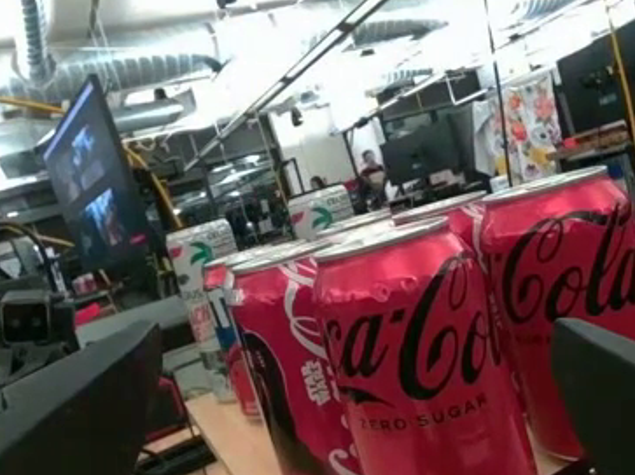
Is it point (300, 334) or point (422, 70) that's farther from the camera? point (422, 70)
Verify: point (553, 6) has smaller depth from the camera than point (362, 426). no
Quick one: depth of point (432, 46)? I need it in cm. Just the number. 503
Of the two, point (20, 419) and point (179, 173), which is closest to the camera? point (20, 419)
